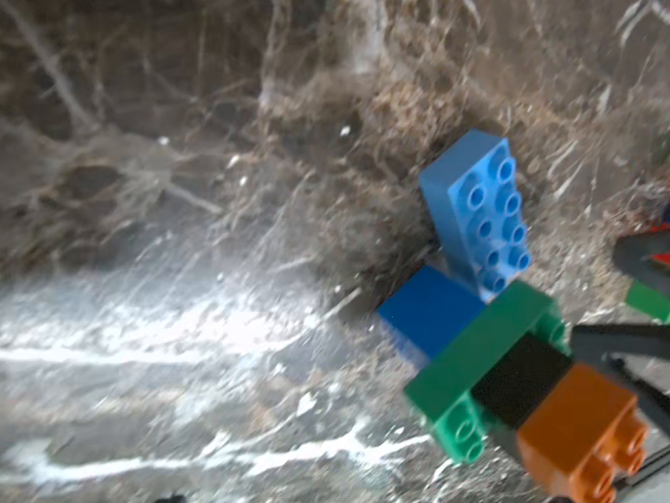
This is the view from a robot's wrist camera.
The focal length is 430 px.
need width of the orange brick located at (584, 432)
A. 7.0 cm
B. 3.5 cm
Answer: B.
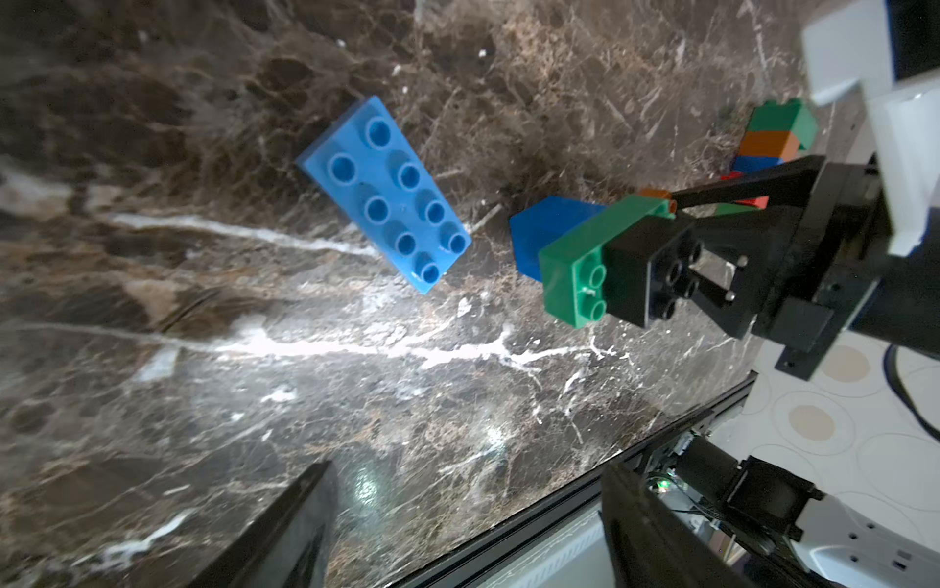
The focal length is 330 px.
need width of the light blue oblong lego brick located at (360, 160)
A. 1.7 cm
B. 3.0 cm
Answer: B.
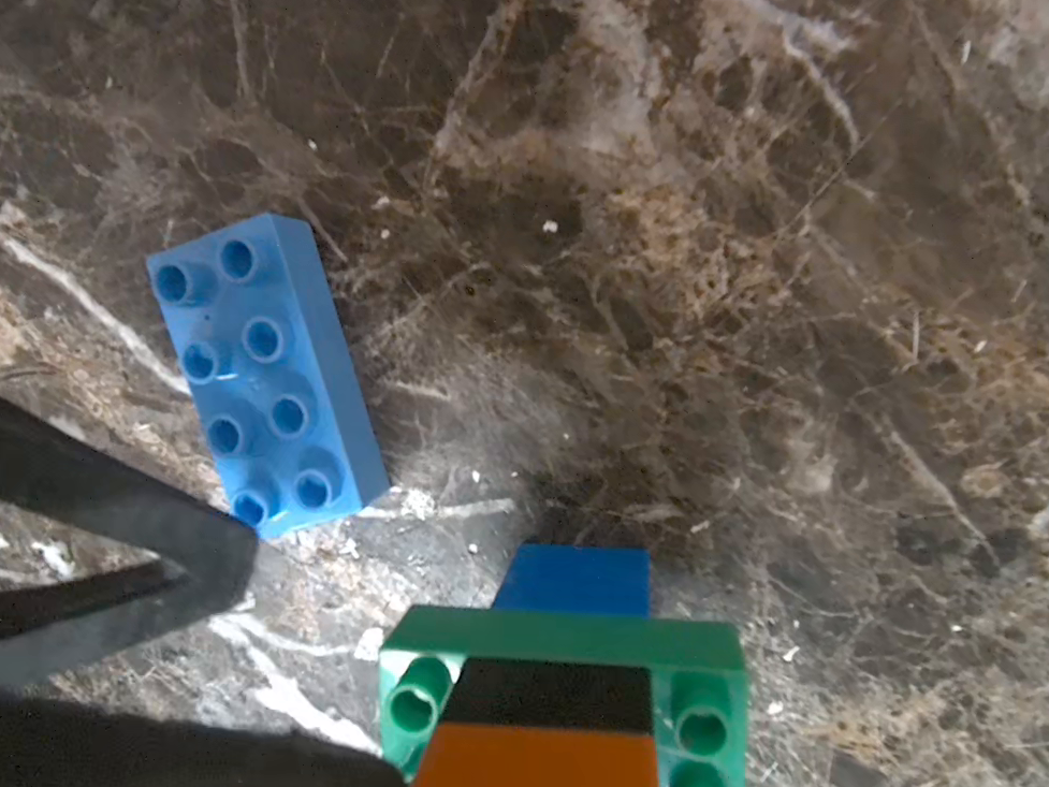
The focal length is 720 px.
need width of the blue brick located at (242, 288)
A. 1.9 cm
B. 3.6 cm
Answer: B.
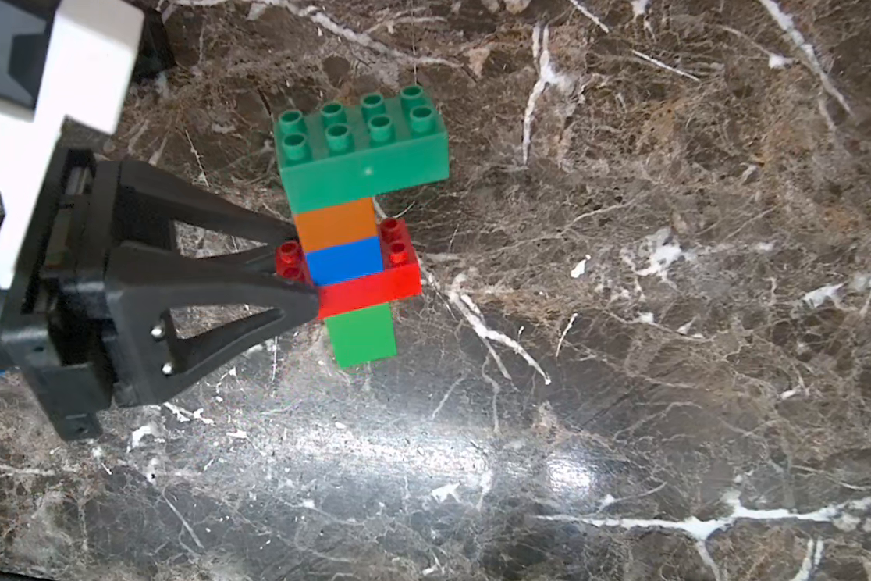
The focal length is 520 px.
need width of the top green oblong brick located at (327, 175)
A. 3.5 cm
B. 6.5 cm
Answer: A.
